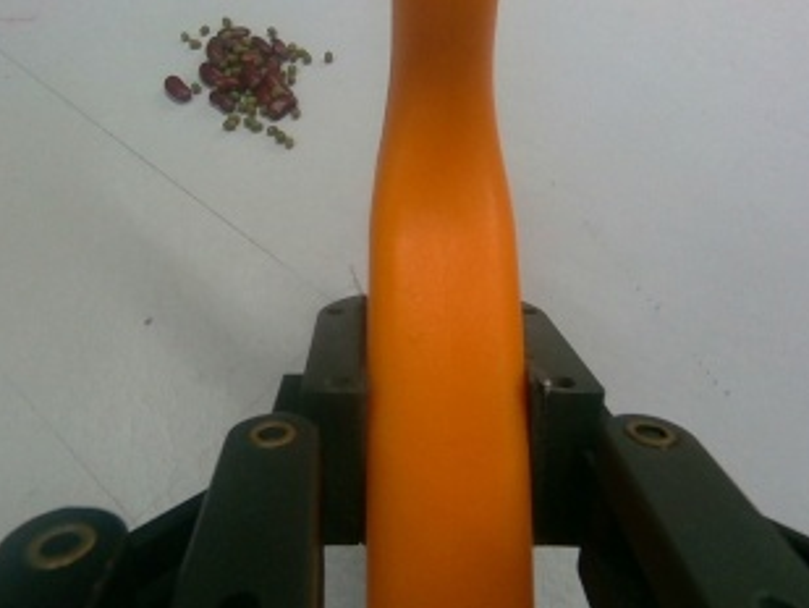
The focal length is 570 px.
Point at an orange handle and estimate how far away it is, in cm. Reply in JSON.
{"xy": [449, 525], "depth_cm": 7.3}
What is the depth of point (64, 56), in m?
0.273
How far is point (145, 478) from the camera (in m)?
0.172
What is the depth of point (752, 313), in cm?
19.6
